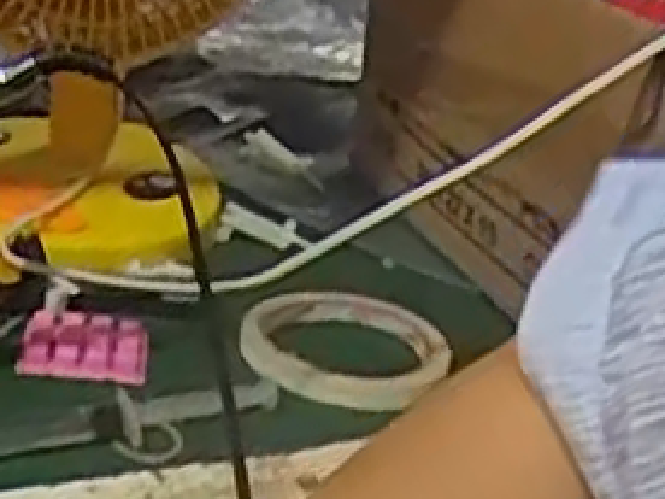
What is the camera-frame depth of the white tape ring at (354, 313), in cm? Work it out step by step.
Opposite edges: (239, 328), (448, 371)
True size across the line of sight ≈ 10.3 cm
Size in the image = sqrt((448 - 239)^2 + (371 - 328)^2) = 213 px
Focal length ≈ 1390 px
Depth = focal length * true size / size in the image = 1390 * 10.3 / 213 = 67.2 cm
